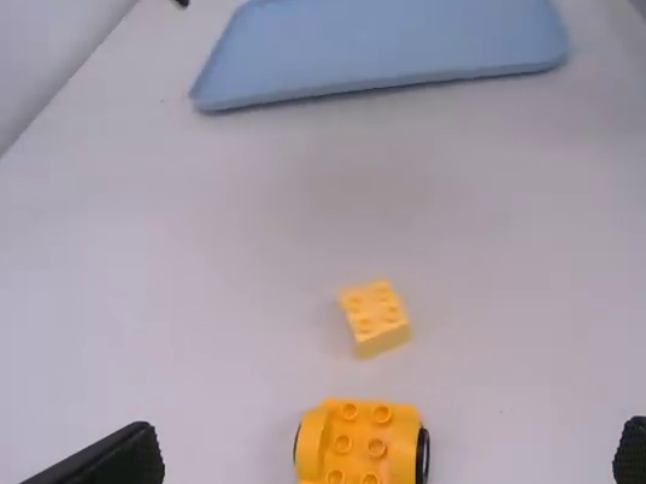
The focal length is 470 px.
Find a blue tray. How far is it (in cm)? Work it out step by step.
Pixel: (389, 43)
Edge pixels: (210, 56), (557, 12)
Apparent size = √((557 - 210)² + (56 - 12)²) = 350 px
True size ≈ 38.6 cm
Distance from the camera = focal length · true size / apparent size = 470 · 38.6 / 350 = 51.8 cm
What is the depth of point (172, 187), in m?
0.41
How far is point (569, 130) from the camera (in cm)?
38.0
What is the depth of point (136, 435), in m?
0.09
